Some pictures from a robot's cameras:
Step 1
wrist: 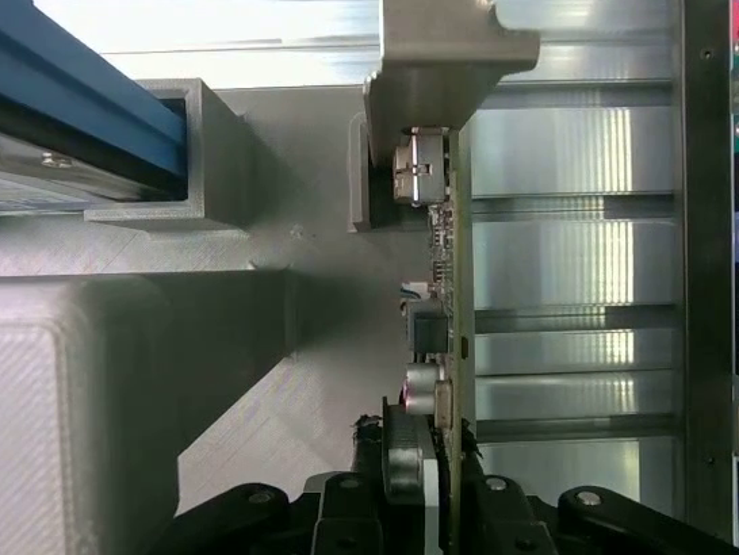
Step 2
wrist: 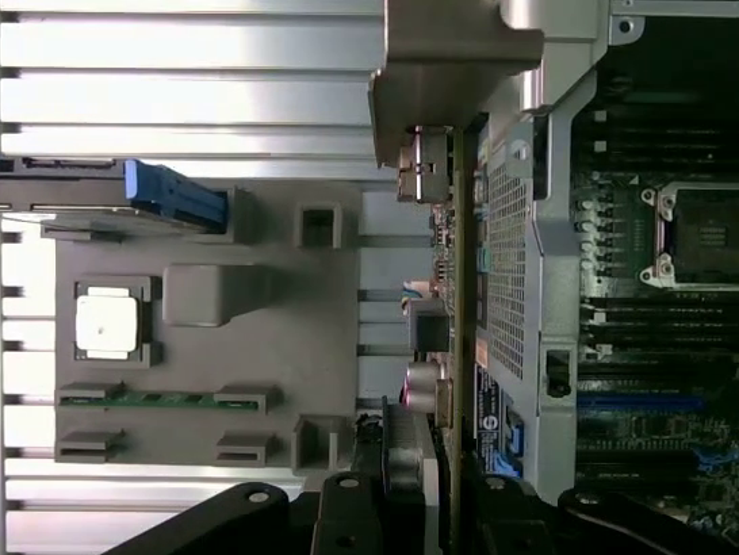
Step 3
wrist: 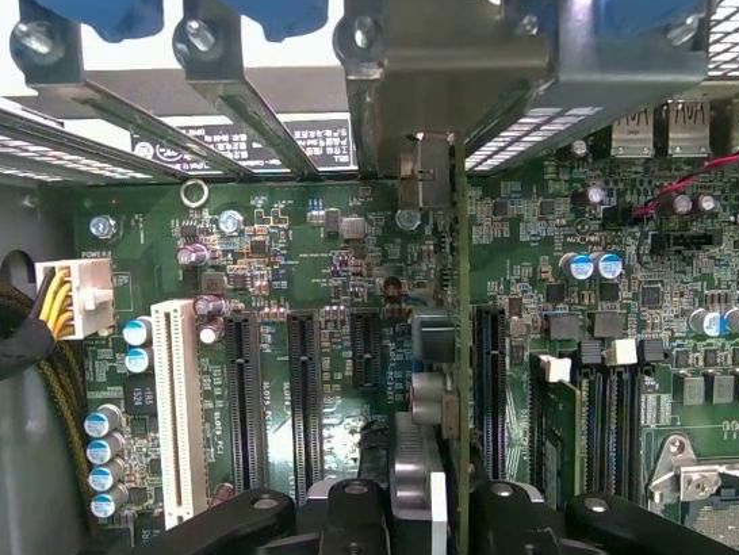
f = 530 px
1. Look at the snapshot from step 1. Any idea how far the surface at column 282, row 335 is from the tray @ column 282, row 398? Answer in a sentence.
The segment joining the surface at column 282, row 335 and the tray @ column 282, row 398 has a length of 1.0 in.
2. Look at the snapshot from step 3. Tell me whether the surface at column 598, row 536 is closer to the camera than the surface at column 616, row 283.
yes
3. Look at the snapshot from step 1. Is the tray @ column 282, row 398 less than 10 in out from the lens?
yes
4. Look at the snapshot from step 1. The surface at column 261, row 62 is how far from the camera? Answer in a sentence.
The camera is separated from the surface at column 261, row 62 by 7.5 in.
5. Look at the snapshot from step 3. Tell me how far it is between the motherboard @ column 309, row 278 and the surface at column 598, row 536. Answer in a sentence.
The surface at column 598, row 536 lies at a distance from the motherboard @ column 309, row 278 of about 4.5 in.
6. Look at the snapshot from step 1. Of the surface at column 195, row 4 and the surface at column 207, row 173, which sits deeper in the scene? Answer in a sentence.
Of the surface at column 195, row 4 and the surface at column 207, row 173, the more distant from the viewpoint is the surface at column 195, row 4.
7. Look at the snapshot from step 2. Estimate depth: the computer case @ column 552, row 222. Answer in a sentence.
The image puts the computer case @ column 552, row 222 at a depth of 9.1 in.
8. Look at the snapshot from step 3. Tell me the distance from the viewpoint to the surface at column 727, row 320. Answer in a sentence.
As far as I can tell, the surface at column 727, row 320 is 6.9 in from the camera.
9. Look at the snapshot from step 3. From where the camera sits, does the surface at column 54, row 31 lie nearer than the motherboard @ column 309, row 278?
yes
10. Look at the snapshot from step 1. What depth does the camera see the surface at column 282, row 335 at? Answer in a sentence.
The distance between the camera and the surface at column 282, row 335 comes out to 6.9 in.
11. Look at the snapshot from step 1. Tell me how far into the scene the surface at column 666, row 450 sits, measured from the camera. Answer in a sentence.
The surface at column 666, row 450 appears at a camera distance of 7.3 in.
